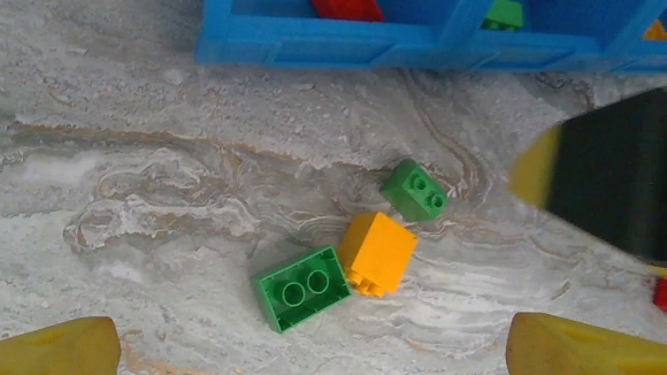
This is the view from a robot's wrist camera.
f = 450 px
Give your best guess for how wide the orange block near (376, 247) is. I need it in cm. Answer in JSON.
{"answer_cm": 4.1}

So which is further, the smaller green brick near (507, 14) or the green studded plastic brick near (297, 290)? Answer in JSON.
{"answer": "smaller green brick"}

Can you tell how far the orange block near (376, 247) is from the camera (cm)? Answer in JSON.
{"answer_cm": 26.2}

